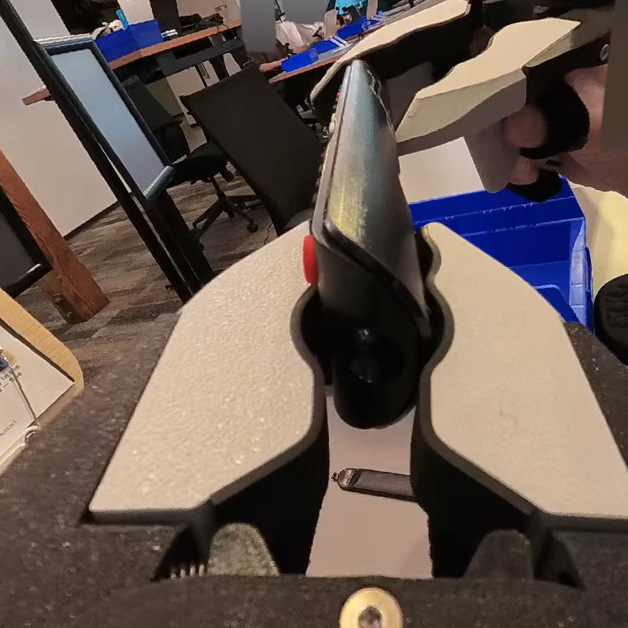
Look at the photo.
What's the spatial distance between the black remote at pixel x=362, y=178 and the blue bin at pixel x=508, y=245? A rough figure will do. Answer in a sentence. The straight-line distance between the black remote at pixel x=362, y=178 and the blue bin at pixel x=508, y=245 is 53 centimetres.
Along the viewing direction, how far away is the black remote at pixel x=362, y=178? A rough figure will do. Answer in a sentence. Seen from the camera, the black remote at pixel x=362, y=178 lies at a depth of 10 centimetres.
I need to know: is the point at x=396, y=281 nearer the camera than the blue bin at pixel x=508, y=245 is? Yes.
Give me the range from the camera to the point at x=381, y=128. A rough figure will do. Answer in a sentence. The camera sees the point at x=381, y=128 at a depth of 14 centimetres.
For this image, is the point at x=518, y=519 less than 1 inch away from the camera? No.
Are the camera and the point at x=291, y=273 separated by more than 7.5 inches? No.
